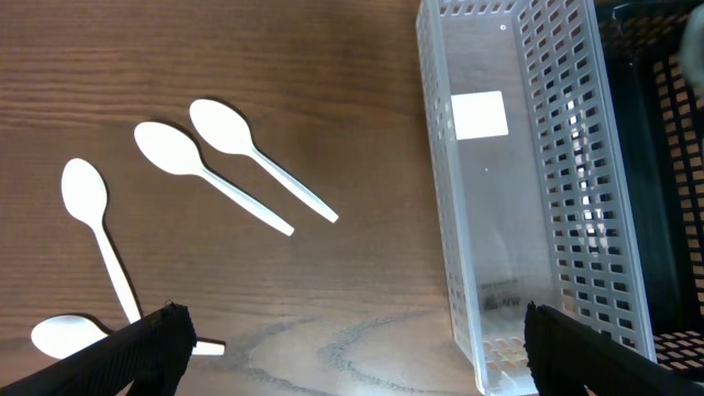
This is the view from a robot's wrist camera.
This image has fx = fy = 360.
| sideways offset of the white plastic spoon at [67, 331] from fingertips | 25.3 cm to the left |
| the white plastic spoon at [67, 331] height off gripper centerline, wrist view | 17.1 cm down |
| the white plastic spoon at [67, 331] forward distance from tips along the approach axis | 15.7 cm |
